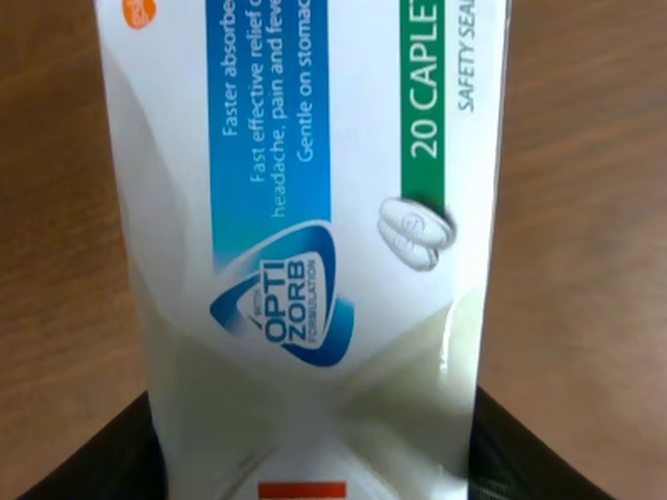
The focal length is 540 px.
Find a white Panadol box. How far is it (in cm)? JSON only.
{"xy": [304, 59], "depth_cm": 6.7}
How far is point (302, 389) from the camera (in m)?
0.07
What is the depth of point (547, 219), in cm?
18.4
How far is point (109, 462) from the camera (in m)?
0.07
